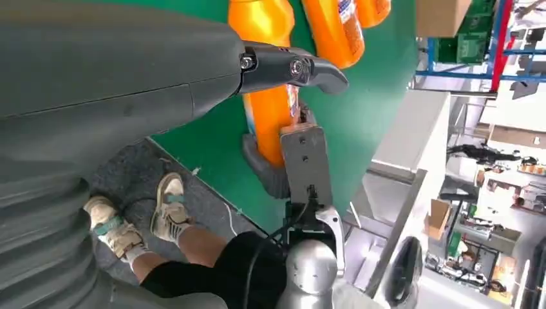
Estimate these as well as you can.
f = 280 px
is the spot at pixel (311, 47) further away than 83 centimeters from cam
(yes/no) no
